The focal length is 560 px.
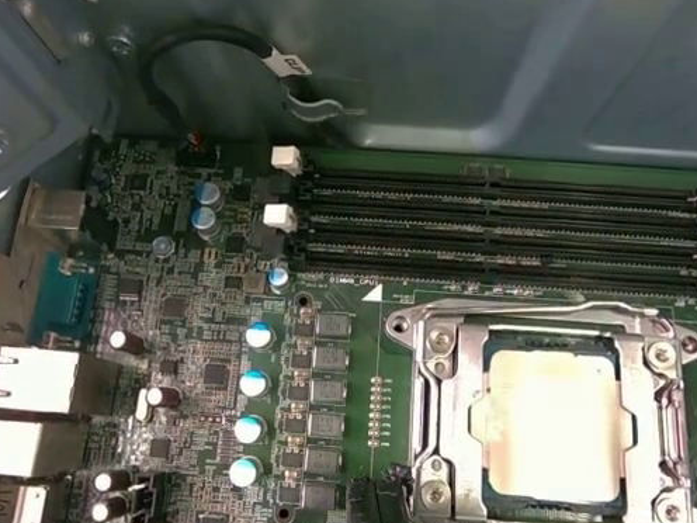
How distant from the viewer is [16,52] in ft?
0.396

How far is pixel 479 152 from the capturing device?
7.96 inches

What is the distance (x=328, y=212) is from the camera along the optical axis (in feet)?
0.629

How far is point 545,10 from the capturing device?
13.8 cm

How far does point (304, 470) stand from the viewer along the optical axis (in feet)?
0.552

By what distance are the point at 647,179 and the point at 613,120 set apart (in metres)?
0.032

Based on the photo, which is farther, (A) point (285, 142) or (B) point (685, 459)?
(A) point (285, 142)

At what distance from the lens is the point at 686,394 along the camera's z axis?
0.177m

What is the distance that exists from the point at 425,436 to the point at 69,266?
5.11 inches

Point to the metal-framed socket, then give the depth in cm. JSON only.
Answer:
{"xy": [555, 422], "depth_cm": 16.7}

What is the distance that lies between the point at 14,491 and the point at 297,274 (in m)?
0.105

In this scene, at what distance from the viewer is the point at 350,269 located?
0.613 ft

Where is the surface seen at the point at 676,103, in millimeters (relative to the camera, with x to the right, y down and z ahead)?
(98, -47, 167)

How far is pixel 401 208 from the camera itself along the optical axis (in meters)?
0.193

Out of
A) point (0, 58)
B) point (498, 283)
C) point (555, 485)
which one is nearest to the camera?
point (0, 58)

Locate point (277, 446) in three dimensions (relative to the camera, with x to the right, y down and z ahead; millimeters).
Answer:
(-22, 58, 173)

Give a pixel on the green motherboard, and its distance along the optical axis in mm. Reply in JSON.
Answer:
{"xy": [177, 360], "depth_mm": 181}

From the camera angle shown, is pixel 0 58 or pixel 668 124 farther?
pixel 668 124

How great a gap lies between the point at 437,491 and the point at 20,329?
135 millimetres
